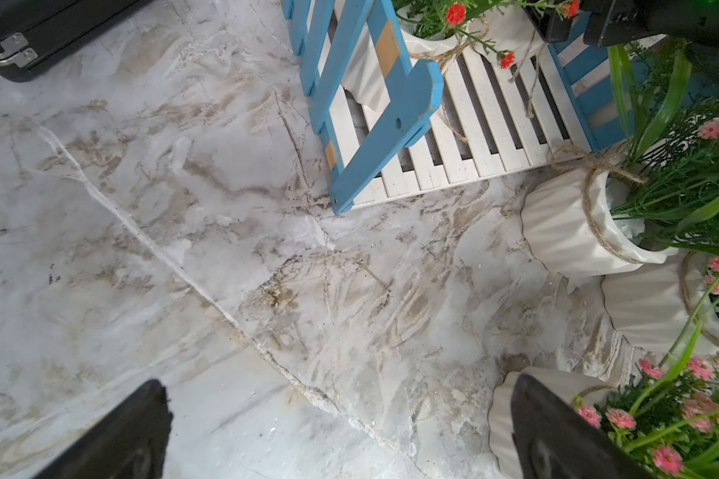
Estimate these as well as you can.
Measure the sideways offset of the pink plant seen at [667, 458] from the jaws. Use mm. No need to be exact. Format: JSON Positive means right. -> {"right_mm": 143}
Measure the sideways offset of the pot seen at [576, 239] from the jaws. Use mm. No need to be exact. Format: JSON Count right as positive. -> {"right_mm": 193}
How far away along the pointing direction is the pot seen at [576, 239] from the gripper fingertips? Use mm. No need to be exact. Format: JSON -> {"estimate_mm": 172}
